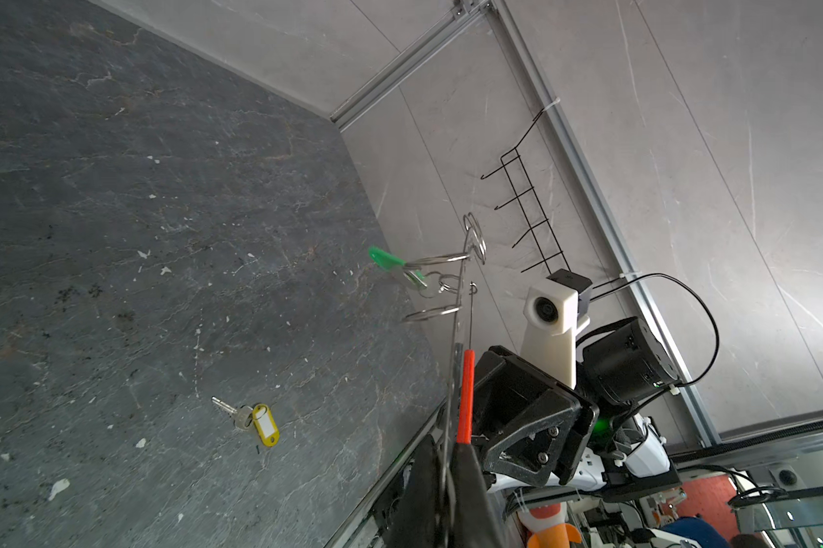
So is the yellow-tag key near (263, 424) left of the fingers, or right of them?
left
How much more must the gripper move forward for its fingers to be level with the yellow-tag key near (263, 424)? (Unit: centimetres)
21.6
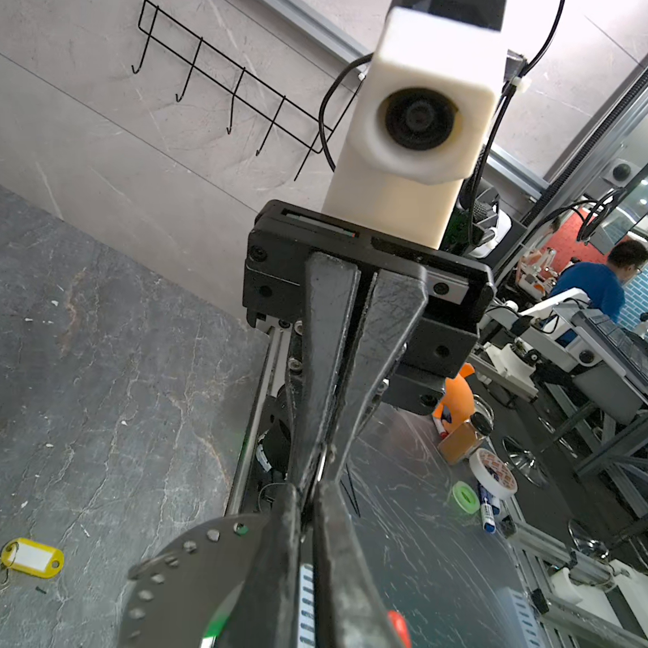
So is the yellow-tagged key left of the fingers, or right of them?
left
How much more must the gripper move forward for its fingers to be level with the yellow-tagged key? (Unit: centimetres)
13.8
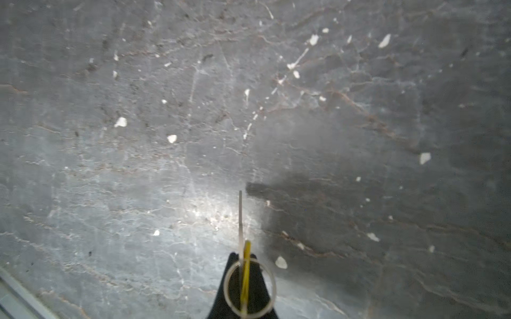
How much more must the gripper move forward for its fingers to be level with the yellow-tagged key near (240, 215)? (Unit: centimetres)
3.2
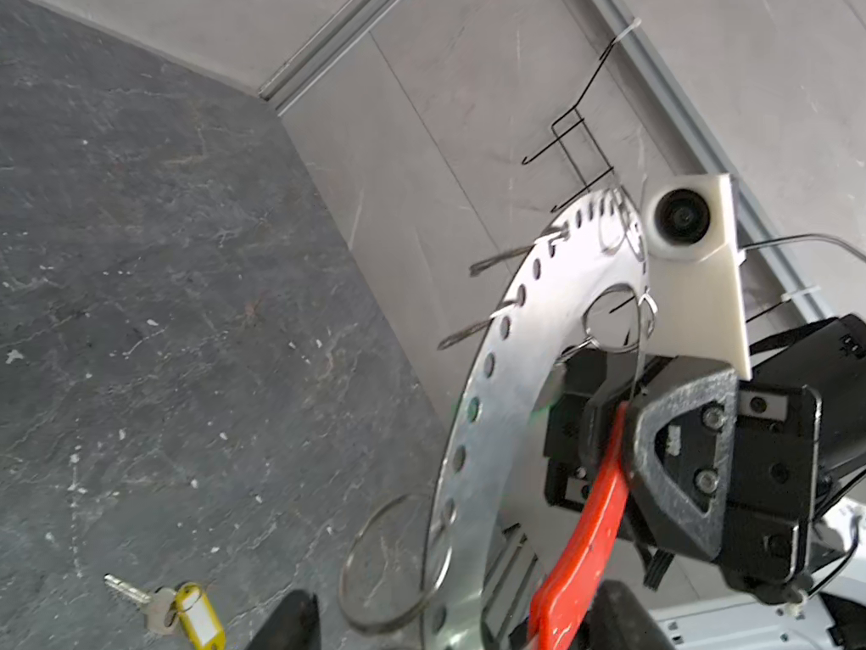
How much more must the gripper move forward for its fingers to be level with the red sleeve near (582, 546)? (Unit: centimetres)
4.0
